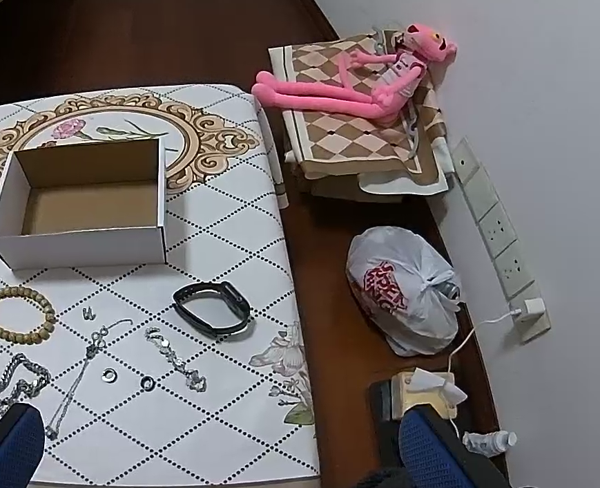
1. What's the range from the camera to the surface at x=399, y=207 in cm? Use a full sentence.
The photo places the surface at x=399, y=207 at a depth of 113.5 cm.
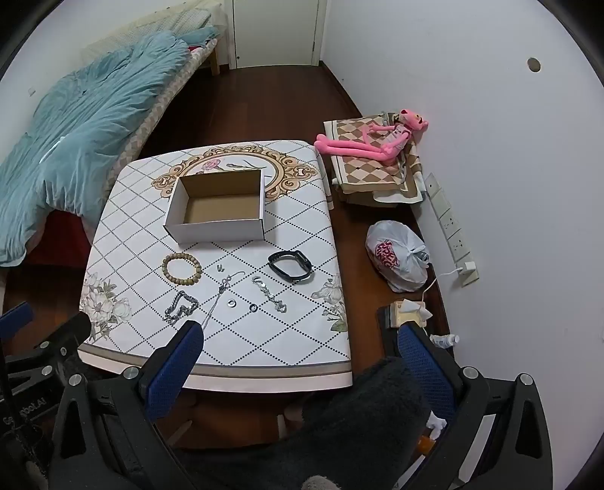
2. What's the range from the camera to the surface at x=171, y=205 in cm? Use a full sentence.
The photo places the surface at x=171, y=205 at a depth of 38.0 cm.
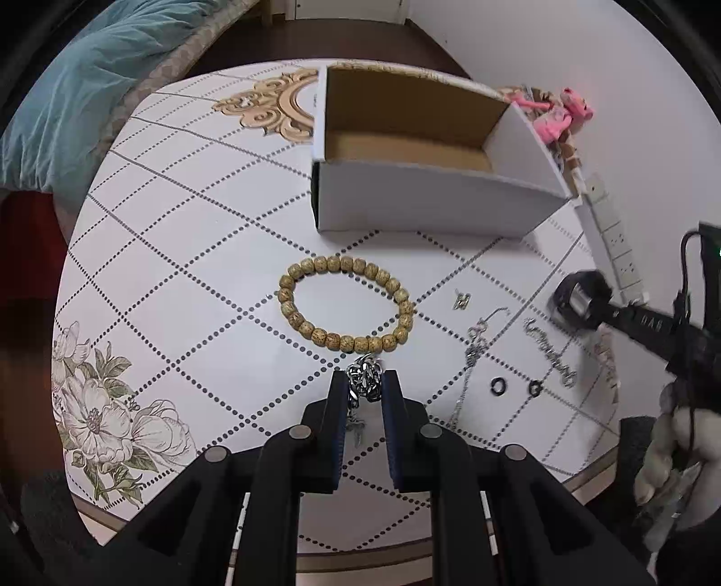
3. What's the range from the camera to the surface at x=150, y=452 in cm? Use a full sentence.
The photo places the surface at x=150, y=452 at a depth of 12.8 cm.
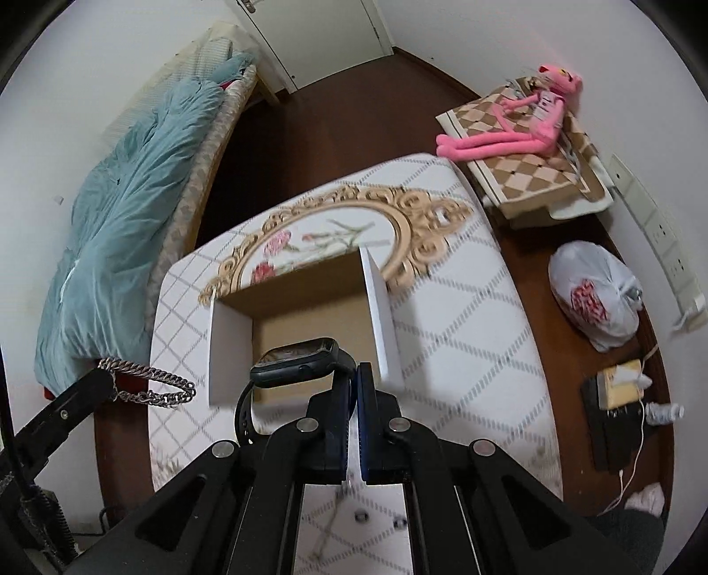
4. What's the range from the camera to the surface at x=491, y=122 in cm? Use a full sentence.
The photo places the surface at x=491, y=122 at a depth of 59.8 cm.
